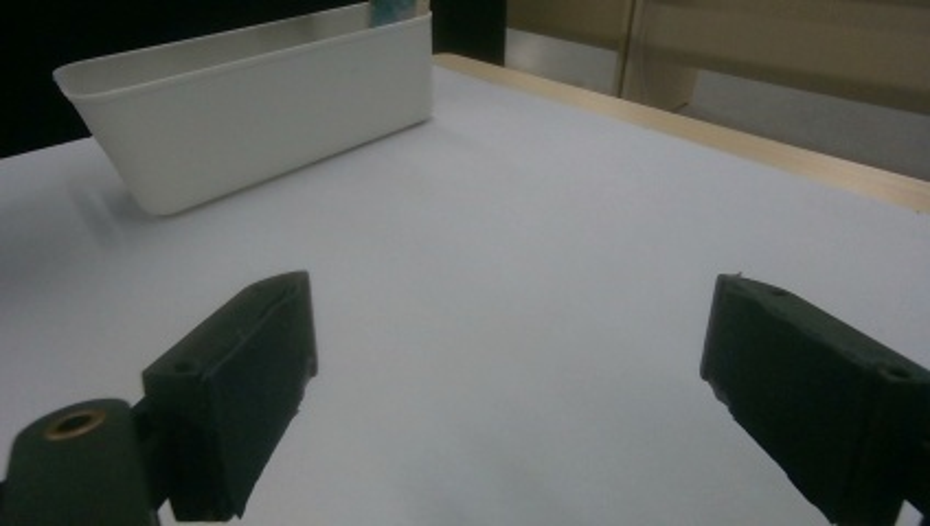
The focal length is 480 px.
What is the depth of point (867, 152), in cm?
175.6
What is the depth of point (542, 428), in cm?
20.6
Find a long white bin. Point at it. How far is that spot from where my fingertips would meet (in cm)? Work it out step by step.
Where the fingertips would meet: pixel (502, 290), depth ≈ 11.2 cm
Long white bin: pixel (213, 110), depth ≈ 33.4 cm
Forward = object depth - fingertip depth = 33.4 - 11.2 = 22.2 cm
Right of the fingertips ≈ -18.5 cm
Down from the fingertips ≈ -11.3 cm
Distance = sqrt(forward^2 + right^2 + down^2) = sqrt(22.2^2 + (-18.5)^2 + (-11.3)^2) = 31.0 cm
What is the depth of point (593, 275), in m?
0.281
